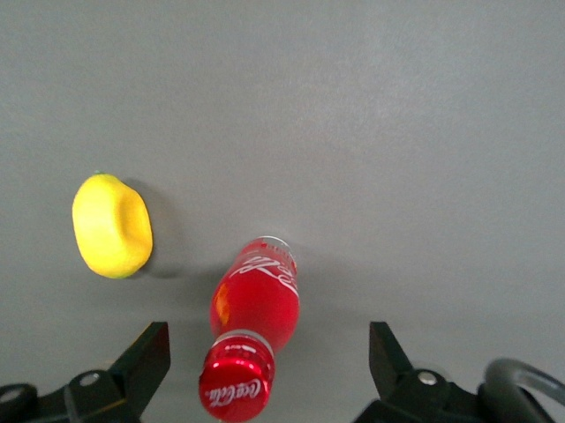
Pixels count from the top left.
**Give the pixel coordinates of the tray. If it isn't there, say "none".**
none

**depth from camera for the point at (456, 369)
Use mm. Roughly is fine. Number only.**
311

**please estimate depth for the point at (254, 262)
Use mm. Roughly is fine. Number only.**
199

**Is the bottle or is the point at (320, 293) the farther one from the camera? If it isn't there, say "none".**
point at (320, 293)

